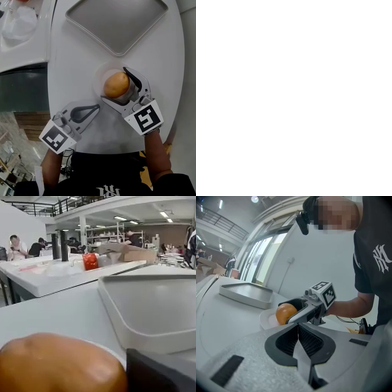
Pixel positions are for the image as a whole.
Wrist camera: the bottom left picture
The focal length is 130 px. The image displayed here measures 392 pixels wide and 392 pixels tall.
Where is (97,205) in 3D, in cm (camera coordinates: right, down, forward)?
(17.1, -377.3, 496.4)

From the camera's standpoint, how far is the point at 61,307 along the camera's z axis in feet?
0.890

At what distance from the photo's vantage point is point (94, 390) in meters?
0.069

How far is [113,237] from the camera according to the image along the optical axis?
18.333 feet

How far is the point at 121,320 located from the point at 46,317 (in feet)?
0.469

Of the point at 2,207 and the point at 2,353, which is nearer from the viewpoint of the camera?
the point at 2,353

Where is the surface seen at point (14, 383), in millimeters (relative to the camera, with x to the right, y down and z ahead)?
(-46, 57, 59)

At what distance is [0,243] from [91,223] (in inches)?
176.57

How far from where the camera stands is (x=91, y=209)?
5152mm

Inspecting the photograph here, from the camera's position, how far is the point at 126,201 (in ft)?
14.483

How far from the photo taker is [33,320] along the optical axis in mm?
218

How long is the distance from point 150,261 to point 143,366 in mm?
731

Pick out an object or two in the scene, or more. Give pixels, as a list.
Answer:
- grey rectangular tray (182, 303)

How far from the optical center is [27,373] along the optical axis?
0.213 ft

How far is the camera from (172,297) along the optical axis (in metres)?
0.304

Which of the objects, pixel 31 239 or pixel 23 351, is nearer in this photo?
pixel 23 351

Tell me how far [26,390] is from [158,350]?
0.155 m

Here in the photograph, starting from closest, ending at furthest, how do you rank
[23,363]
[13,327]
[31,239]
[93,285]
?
[23,363] < [13,327] < [93,285] < [31,239]
